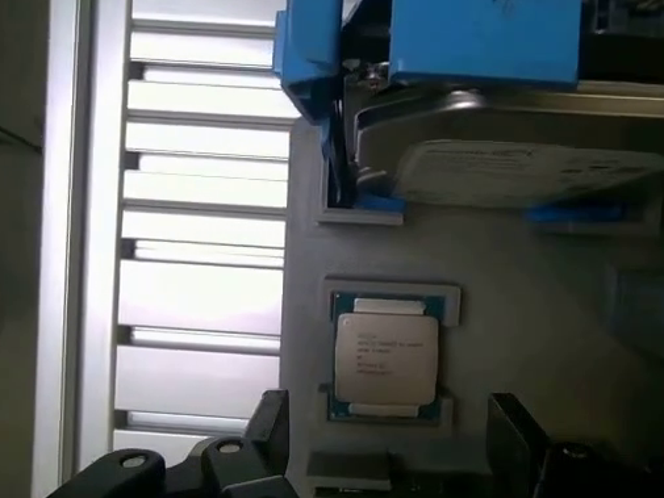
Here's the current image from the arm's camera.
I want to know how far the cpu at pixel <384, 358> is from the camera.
21.1 centimeters
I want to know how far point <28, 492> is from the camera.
109.4 centimeters
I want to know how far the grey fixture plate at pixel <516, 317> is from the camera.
22.1 centimeters
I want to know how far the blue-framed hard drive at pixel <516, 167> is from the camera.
12.7 centimeters
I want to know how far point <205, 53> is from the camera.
23.3 centimeters
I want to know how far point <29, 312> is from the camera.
107.8 centimeters
